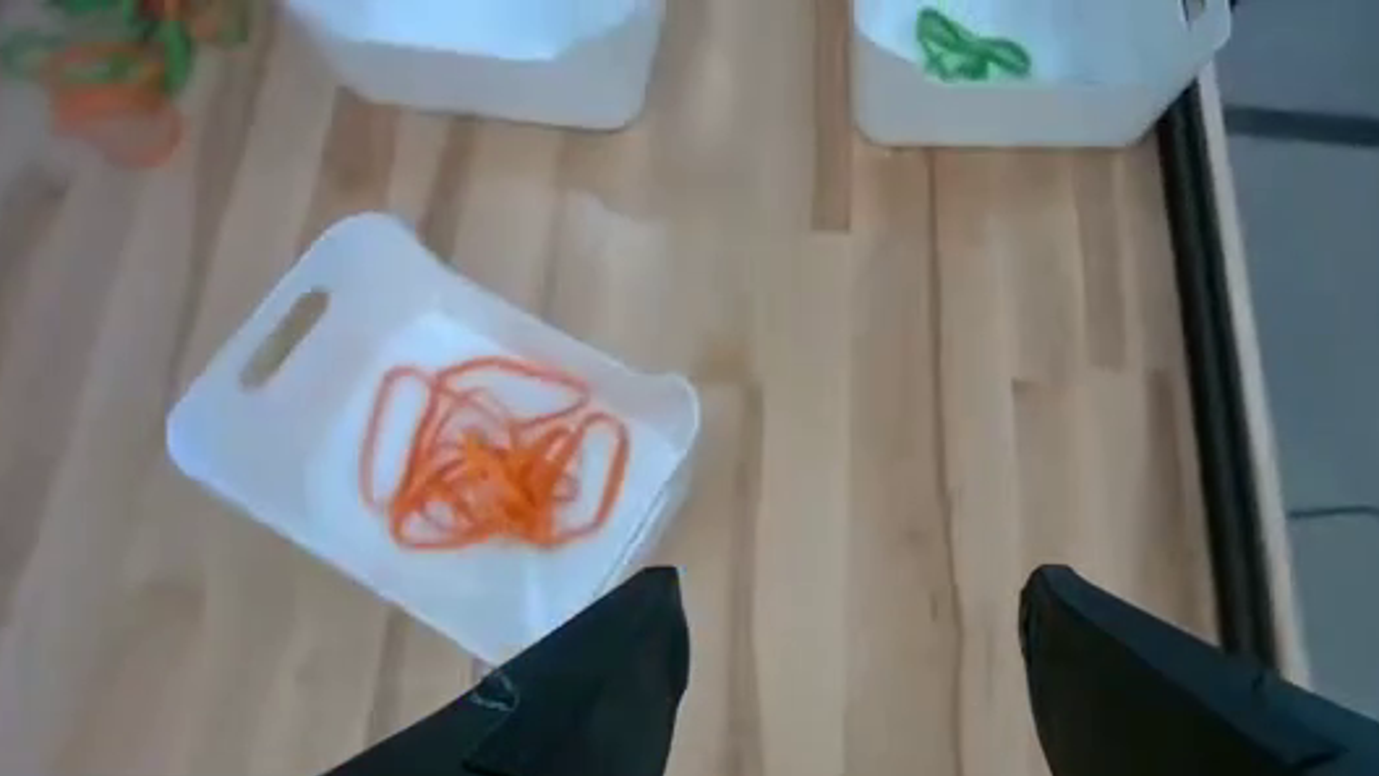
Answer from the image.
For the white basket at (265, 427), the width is 20 cm.
